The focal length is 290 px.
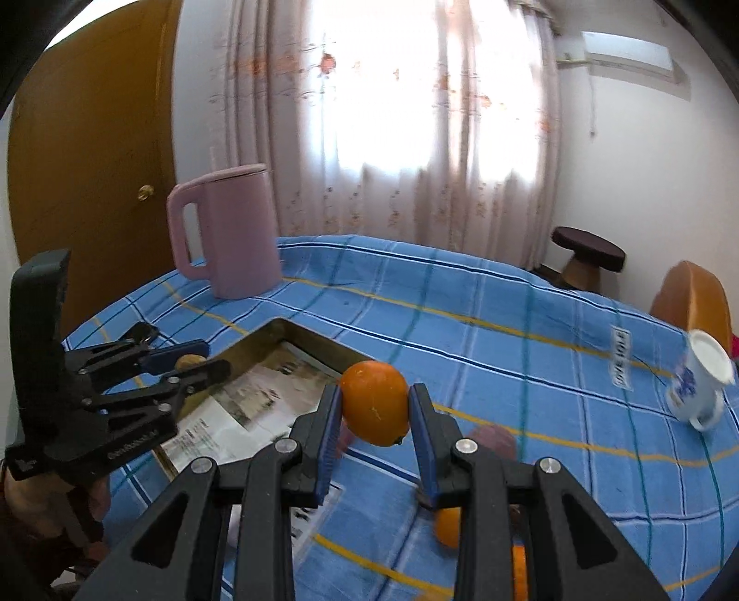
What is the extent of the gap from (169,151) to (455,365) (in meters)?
1.145

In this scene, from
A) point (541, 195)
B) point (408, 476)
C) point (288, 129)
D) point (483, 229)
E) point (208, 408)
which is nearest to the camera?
point (408, 476)

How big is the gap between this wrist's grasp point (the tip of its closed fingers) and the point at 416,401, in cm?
2.9

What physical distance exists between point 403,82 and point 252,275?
1.151 m

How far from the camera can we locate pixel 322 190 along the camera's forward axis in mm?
1020

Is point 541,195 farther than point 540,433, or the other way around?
point 541,195

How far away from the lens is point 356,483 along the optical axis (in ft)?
0.639

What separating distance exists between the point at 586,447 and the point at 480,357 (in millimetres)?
165

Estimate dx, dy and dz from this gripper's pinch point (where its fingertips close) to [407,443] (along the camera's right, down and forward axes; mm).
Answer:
(29, 71, 97)

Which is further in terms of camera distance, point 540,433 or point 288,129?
point 288,129

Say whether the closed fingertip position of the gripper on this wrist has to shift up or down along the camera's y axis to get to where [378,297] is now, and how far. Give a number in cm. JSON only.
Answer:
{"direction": "up", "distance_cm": 6.7}

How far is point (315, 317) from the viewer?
15.35 inches

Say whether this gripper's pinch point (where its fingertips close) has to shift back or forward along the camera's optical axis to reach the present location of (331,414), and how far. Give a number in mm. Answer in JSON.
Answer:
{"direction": "back", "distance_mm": 33}

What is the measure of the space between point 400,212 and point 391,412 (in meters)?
1.271

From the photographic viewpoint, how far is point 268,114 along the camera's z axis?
2.554ft

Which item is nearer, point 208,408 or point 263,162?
point 208,408

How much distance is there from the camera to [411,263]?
428 millimetres

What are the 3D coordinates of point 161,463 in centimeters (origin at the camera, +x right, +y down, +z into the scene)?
(-19.2, 13.1, 17.8)

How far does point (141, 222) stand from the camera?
28.92 inches

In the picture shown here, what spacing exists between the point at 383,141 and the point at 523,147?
46.33 inches

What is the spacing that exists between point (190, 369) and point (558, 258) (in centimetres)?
255.7

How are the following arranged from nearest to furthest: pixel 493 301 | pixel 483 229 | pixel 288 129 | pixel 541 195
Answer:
pixel 493 301
pixel 288 129
pixel 483 229
pixel 541 195

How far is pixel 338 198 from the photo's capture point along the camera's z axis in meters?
1.070

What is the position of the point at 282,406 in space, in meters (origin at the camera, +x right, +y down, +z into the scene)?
(-0.088, 0.086, 0.258)

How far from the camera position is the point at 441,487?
0.066m

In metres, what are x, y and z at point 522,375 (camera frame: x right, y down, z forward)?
(0.170, 0.065, 0.287)

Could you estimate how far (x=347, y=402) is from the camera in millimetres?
117
